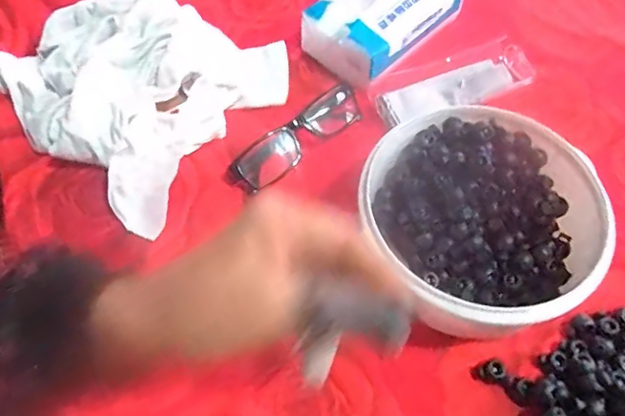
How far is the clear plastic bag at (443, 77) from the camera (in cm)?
50.9
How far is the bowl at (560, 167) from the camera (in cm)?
39.3
